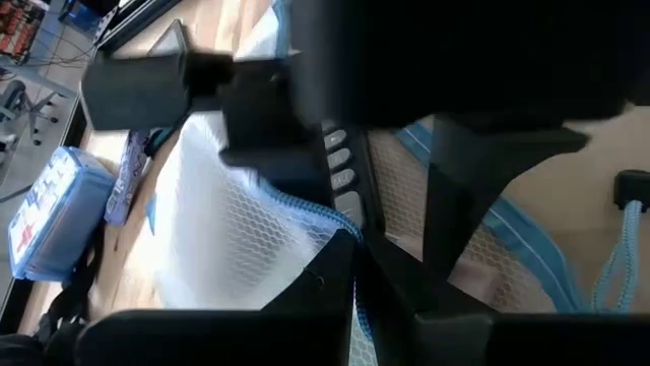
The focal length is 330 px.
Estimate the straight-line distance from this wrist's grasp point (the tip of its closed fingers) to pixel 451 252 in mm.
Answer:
45

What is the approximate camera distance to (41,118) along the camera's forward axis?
3375mm

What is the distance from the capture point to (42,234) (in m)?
0.34

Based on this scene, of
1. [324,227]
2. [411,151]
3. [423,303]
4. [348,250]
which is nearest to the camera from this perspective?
[423,303]

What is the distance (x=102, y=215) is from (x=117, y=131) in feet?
1.16

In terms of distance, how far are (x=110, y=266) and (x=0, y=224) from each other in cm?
395.1

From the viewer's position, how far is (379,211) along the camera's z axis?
0.614 ft

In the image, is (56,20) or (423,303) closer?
(423,303)

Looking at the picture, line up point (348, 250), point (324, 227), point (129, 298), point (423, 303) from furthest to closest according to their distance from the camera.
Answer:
point (129, 298) > point (324, 227) > point (348, 250) > point (423, 303)

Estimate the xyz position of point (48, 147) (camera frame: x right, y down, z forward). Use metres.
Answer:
(-2.676, -0.362, 3.114)

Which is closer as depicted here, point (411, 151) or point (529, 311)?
point (529, 311)

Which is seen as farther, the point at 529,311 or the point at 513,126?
the point at 529,311

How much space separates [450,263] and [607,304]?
63mm

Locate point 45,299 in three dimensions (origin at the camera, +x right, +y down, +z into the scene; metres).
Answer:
(-0.350, 0.141, 0.403)

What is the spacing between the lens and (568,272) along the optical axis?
0.443ft

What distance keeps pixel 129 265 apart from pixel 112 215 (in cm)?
6.9

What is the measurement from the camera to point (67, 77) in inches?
119.22

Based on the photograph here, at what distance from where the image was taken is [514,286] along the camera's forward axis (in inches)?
5.83

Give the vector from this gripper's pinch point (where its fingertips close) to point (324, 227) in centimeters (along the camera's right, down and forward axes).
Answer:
(-1.1, -0.4, 0.7)

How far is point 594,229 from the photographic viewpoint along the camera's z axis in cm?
13.9

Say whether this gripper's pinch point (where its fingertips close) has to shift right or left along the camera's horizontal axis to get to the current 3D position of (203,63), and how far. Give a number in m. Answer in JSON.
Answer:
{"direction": "left", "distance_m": 0.047}

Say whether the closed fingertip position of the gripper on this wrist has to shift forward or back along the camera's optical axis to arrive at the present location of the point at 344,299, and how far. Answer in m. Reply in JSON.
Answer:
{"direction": "back", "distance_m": 0.048}

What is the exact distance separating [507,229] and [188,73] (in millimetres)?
147

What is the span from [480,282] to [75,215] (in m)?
0.40

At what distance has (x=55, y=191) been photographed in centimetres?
36.5

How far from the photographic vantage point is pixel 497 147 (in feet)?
0.34

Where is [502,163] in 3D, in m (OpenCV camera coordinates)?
(0.056, -0.007, 0.105)
